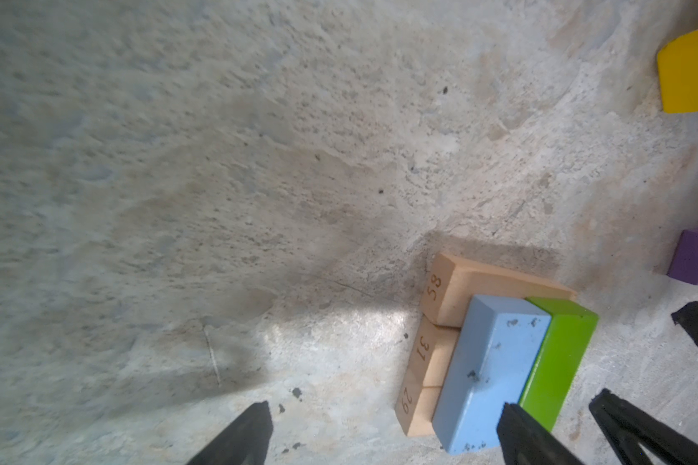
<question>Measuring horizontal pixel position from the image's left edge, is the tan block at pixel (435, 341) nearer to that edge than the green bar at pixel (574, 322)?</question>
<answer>yes</answer>
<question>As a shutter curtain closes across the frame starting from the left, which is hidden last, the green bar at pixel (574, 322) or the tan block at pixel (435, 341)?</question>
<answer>the green bar</answer>
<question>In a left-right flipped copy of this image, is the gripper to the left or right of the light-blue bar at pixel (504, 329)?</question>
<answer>right</answer>
